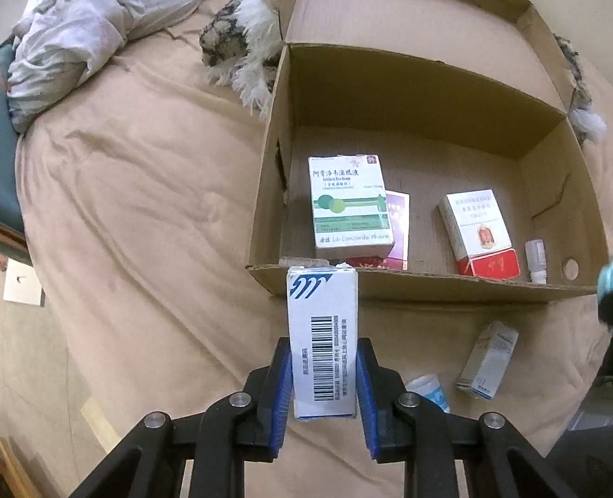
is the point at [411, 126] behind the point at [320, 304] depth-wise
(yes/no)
Yes.
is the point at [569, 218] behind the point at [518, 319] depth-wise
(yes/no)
No.
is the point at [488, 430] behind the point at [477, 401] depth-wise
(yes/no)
No.
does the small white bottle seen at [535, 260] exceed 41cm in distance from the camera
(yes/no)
No.
